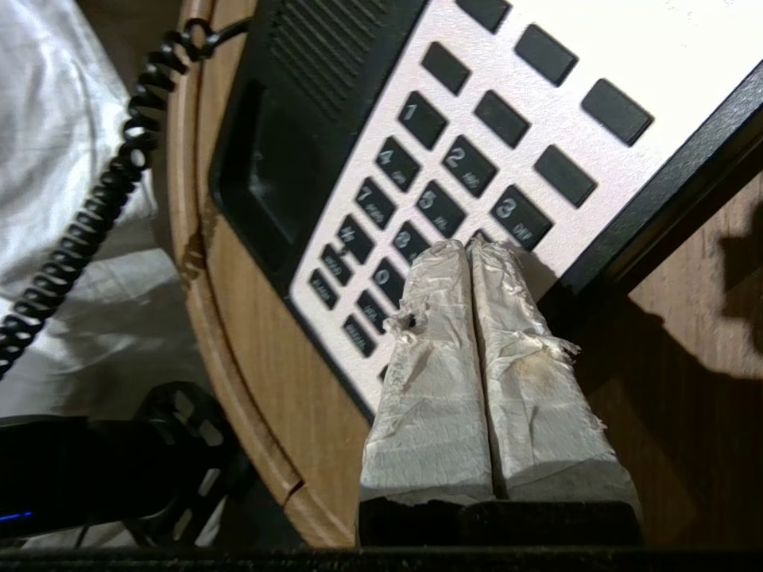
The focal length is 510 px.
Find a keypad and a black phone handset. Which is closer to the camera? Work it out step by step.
Keypad: at (464, 161), depth ≈ 13.3 cm
Black phone handset: at (125, 165), depth ≈ 26.5 cm
Compare the depths: 13.3 < 26.5
Closer: keypad
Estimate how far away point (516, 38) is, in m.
0.12
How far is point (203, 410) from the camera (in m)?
0.50
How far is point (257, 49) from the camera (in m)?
0.21
